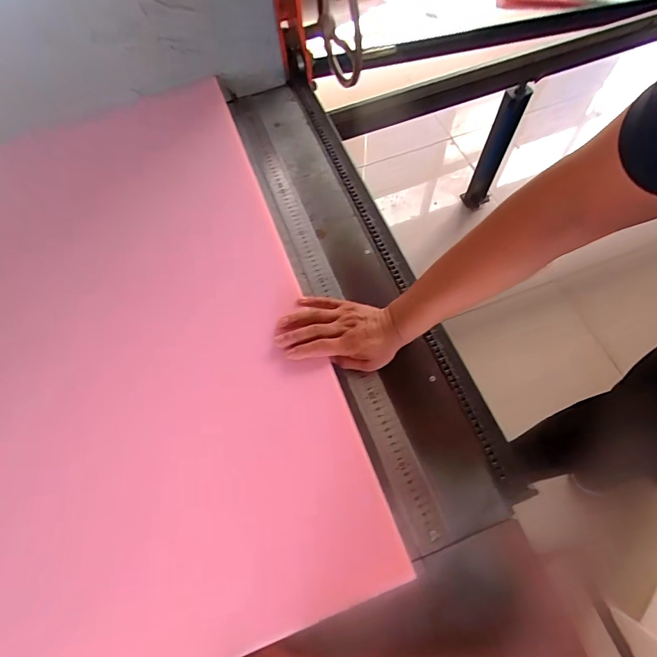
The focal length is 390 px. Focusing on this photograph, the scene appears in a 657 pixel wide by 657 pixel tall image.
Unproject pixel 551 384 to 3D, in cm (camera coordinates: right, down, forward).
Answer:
(74.1, 18.5, 129.4)

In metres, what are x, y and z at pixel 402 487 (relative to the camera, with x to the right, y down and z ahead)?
(0.093, 0.201, 0.494)

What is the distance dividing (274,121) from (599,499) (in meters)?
1.33

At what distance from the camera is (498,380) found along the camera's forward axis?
1317mm

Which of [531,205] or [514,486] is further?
[514,486]

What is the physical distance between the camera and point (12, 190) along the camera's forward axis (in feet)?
2.48

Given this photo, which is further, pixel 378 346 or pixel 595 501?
pixel 595 501

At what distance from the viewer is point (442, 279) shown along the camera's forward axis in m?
0.48

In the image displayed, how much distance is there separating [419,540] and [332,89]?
1187 millimetres

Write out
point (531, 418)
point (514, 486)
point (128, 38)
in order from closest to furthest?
point (514, 486) < point (128, 38) < point (531, 418)

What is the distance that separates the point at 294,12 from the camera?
76.4 cm

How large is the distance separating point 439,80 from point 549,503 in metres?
1.24

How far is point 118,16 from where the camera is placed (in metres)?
0.61

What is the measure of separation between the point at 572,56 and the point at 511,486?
1.17 m

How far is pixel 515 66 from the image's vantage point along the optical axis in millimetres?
1023

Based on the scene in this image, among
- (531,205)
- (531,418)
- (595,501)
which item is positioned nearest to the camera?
(531,205)

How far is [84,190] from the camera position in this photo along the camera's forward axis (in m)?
0.80

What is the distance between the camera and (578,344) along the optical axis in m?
1.26

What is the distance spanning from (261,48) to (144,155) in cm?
30.4

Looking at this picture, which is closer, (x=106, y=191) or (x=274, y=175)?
(x=274, y=175)

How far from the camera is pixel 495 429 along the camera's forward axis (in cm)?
52.7

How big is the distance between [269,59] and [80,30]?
31.3cm

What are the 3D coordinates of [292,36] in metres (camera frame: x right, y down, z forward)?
(-0.078, -0.628, 0.840)
